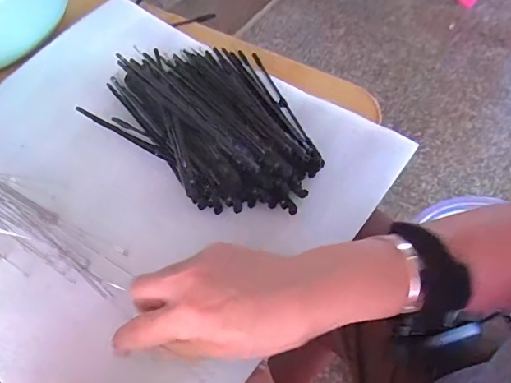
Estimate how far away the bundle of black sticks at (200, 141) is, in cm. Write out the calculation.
Opposite edges: (118, 55), (298, 197)
Physical size ≈ 20.7 cm
Size in pixels = √((298 - 118)² + (197 - 55)²) = 229 px
Focal length ≈ 460 px
Depth = focal length × physical size / size in pixels = 460 × 20.7 / 229 = 41.6 cm
